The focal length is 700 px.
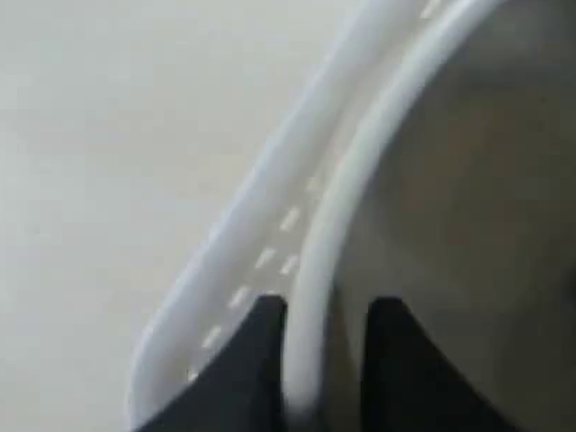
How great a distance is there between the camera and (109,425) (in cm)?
25.9

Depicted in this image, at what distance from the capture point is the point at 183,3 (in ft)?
0.93

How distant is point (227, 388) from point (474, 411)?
2.9 cm

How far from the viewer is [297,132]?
23.1cm

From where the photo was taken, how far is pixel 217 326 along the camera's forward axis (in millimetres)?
234

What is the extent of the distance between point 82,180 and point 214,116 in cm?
7.4

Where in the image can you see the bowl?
[483, 143]

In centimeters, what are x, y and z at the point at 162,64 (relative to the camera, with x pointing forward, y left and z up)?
(28.3, 5.1, 6.2)

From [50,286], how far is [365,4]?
172mm

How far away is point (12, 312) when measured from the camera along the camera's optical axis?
30.6 centimetres

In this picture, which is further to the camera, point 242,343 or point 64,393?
point 64,393

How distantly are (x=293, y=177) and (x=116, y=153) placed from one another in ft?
0.30

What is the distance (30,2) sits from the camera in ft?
1.15

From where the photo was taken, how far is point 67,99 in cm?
31.6

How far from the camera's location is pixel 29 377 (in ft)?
0.95

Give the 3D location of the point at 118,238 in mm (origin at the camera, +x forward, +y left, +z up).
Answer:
(277, 66, -9)

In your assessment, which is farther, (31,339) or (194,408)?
(31,339)

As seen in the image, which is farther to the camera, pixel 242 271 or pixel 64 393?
pixel 64 393
